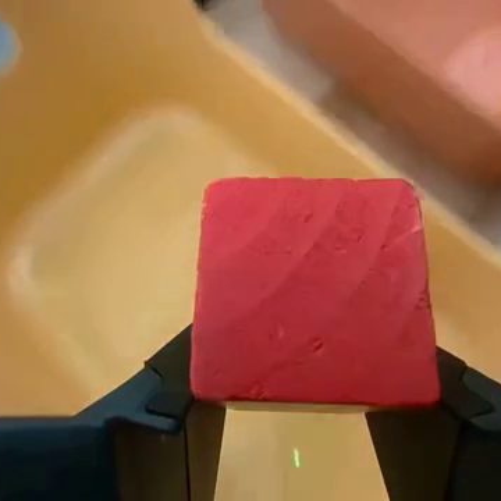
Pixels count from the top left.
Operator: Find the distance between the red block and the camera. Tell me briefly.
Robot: 6.6 centimeters.
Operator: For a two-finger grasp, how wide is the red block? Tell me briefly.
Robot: I'd say 3.4 centimeters.
